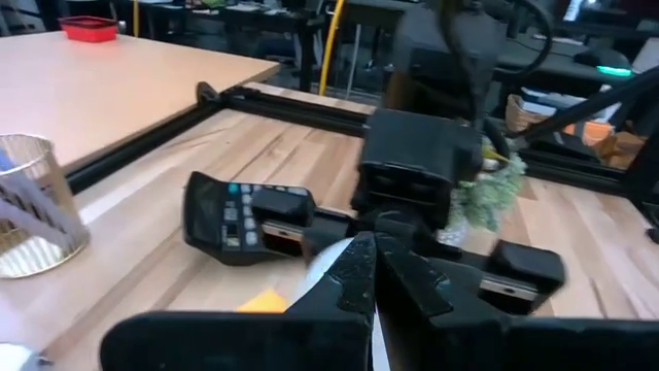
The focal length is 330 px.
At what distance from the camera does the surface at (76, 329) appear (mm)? 247
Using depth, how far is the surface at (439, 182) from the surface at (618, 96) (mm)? 466
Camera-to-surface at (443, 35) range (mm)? 186
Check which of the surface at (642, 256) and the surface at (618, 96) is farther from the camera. surface at (618, 96)
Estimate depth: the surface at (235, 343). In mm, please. 34
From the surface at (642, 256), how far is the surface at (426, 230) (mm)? 373
